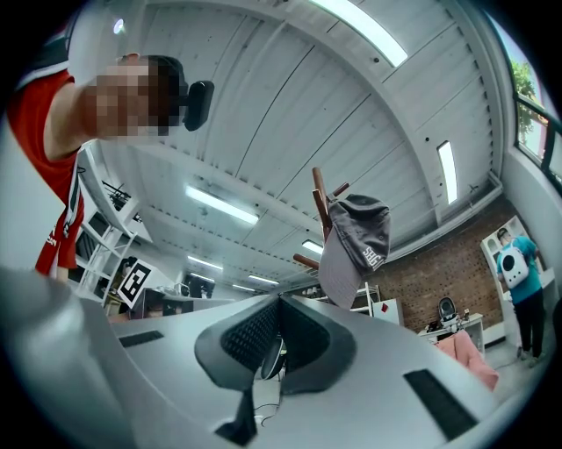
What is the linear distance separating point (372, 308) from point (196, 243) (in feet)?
15.607

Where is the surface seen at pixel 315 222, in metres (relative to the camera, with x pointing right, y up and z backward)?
(0.630, 0.062, -2.393)

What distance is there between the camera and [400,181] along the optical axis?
4.927 ft

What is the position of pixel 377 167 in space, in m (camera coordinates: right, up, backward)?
(1.258, 0.772, -1.442)

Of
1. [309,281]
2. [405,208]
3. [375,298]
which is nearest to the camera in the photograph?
[405,208]

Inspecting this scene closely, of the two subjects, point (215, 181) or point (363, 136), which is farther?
point (215, 181)

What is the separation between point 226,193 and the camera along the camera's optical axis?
207.2cm

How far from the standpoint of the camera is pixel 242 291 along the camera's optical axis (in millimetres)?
5014

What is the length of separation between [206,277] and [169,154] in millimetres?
4598

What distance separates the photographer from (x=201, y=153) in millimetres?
1528

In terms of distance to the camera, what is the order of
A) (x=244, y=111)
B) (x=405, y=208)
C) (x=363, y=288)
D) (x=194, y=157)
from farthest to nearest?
(x=363, y=288) > (x=405, y=208) > (x=194, y=157) > (x=244, y=111)

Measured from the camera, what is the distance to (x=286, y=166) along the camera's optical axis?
1632 mm

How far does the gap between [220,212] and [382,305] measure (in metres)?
3.733

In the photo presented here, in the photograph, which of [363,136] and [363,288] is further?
[363,288]

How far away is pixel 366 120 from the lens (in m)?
1.053

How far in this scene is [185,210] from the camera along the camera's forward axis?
2.502m

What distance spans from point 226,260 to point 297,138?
4.159m

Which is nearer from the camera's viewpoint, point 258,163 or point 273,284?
point 258,163

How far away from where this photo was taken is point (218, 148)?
148.3cm

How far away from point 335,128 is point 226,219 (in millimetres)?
2402

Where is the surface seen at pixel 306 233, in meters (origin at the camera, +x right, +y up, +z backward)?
(0.508, -0.167, -2.707)

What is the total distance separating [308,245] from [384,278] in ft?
7.338

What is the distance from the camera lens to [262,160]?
1.592 m
